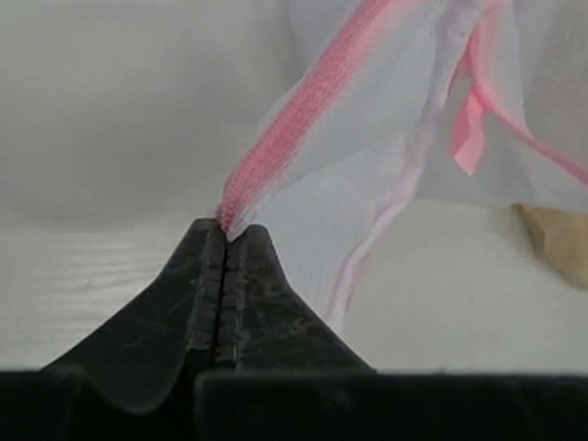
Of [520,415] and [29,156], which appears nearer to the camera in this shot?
[520,415]

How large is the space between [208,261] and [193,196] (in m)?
0.219

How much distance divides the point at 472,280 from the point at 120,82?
0.764ft

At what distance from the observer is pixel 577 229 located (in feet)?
1.382

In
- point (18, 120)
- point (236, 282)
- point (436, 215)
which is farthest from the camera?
point (436, 215)

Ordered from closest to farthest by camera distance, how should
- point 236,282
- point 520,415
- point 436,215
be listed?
point 520,415, point 236,282, point 436,215

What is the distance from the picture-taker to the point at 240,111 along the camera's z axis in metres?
0.337

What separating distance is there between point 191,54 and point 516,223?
22.5 centimetres

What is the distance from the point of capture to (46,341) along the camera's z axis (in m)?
0.313

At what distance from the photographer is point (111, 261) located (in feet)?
1.050

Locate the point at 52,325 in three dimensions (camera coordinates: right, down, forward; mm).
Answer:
(-102, 44, 313)

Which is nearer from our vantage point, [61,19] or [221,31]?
[61,19]

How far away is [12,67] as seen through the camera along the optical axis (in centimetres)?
28.2

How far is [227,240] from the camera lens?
12.9 cm

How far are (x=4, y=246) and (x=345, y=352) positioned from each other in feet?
0.809

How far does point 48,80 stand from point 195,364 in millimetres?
240

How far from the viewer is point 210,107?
1.078 ft

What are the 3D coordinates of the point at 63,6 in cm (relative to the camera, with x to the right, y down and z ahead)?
(-9.2, -8.6, 28.7)

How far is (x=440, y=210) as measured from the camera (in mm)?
409

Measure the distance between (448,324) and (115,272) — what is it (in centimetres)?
19.8

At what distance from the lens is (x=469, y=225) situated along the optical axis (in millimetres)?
422

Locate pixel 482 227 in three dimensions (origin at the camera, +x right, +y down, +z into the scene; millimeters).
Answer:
(106, 3, 428)

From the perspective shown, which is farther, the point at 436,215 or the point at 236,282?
the point at 436,215
